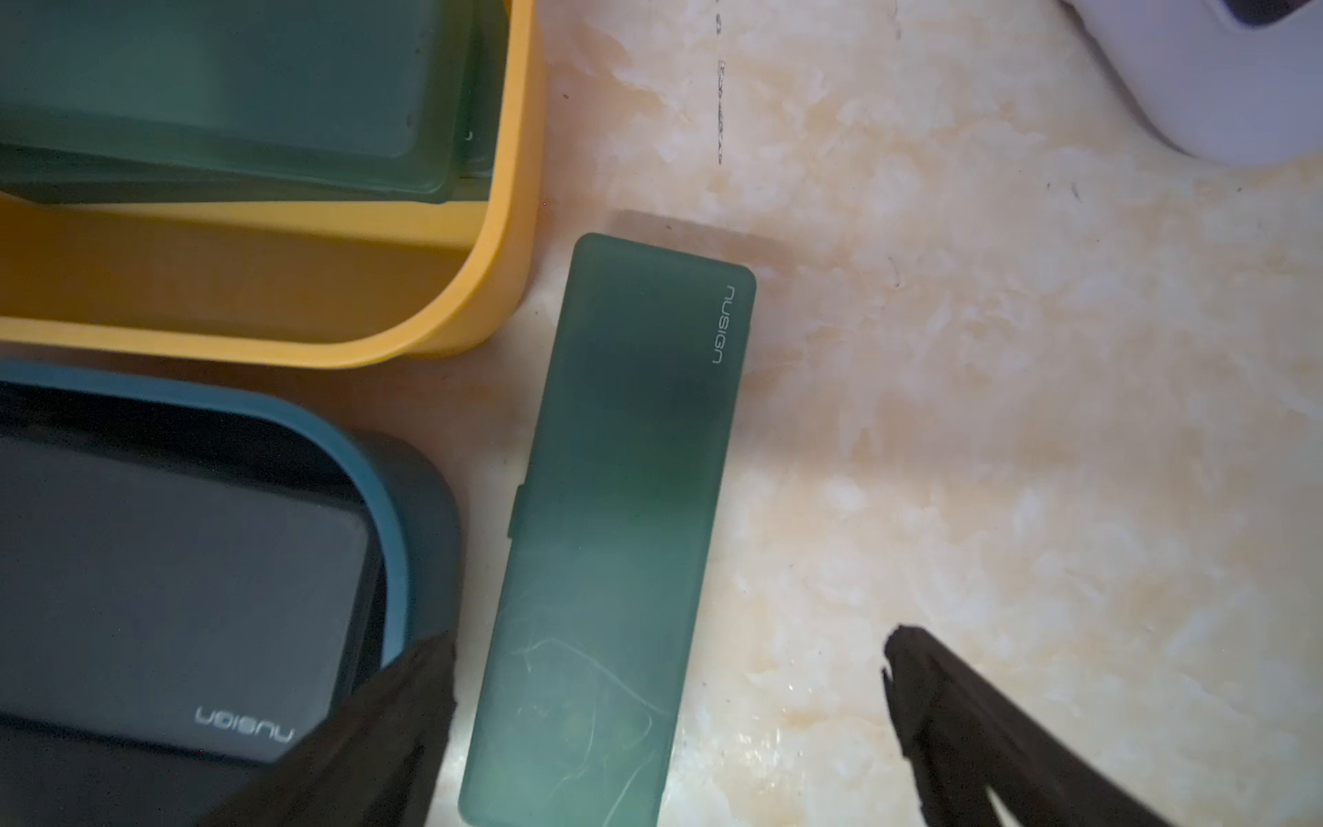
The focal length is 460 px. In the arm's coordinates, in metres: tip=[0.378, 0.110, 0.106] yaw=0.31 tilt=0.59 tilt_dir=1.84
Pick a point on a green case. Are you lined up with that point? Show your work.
Green case: at (617, 492)
Where the gripper would land: (662, 583)
Offset right in the image ≈ -0.016 m
Offset up in the image ≈ 0.030 m
Image right, in the arm's axes = (cos(yaw), sin(yaw)) = (cos(0.31), sin(0.31)) = (0.952, 0.305)
Image up, in the arm's axes = (-sin(yaw), cos(yaw)) = (-0.305, 0.952)
Move = offset right × image right + offset up × image up = -0.016 × (0.952, 0.305) + 0.030 × (-0.305, 0.952) = (-0.024, 0.024) m
Target = tip + move = (0.378, 0.110) + (-0.024, 0.024) = (0.354, 0.134) m
Length of the move = √((-0.024)² + 0.024²) = 0.034 m
Lined up (within 0.02 m)? 0.034 ≥ 0.02, so no
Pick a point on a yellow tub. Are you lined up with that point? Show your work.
Yellow tub: at (305, 285)
Where the gripper would land: (662, 583)
Offset right in the image ≈ -0.146 m
Offset up in the image ≈ 0.107 m
Image right, in the arm's axes = (cos(yaw), sin(yaw)) = (cos(0.31), sin(0.31)) = (0.952, 0.305)
Image up, in the arm's axes = (-sin(yaw), cos(yaw)) = (-0.305, 0.952)
Move = offset right × image right + offset up × image up = -0.146 × (0.952, 0.305) + 0.107 × (-0.305, 0.952) = (-0.172, 0.057) m
Target = tip + move = (0.378, 0.110) + (-0.172, 0.057) = (0.206, 0.167) m
Length of the move = √((-0.172)² + 0.057²) = 0.181 m
Lined up (within 0.02 m)? 0.181 ≥ 0.02, so no
